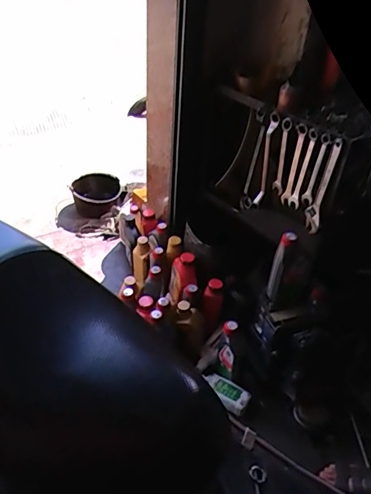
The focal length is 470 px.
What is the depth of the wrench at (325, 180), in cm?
133.8
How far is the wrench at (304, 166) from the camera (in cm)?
137.4
